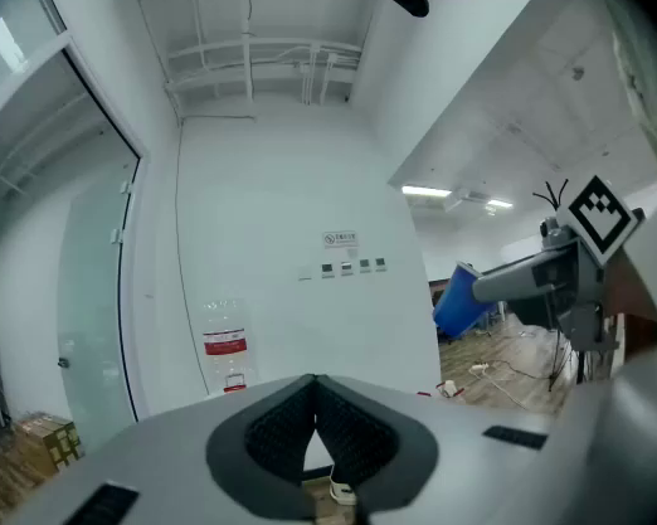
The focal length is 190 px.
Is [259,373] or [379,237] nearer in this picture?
[259,373]

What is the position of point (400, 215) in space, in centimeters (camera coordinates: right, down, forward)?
(59.9, -39.0, 154.3)

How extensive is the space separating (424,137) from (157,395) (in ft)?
7.732

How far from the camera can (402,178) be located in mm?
1577

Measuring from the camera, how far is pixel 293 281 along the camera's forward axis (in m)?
1.177

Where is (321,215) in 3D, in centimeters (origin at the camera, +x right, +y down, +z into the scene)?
(-4.6, -33.3, 134.8)

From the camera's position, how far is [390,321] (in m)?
1.285

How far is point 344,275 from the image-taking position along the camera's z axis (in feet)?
4.193

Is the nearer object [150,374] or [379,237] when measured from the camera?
[150,374]

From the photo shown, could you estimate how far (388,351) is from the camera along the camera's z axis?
1.226 metres

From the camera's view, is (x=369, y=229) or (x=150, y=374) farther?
(x=369, y=229)

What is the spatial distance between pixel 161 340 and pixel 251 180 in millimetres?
1250

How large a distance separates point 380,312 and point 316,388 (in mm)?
1277

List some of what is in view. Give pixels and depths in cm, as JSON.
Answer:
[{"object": "cup", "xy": [457, 302], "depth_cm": 19.4}, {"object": "dispenser bottle", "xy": [225, 344], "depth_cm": 70.3}]

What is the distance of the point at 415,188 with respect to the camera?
333.4 centimetres

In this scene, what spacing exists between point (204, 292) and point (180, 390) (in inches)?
25.67

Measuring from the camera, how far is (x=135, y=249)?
77.1 cm

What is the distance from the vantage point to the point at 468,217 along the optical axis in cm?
448.6
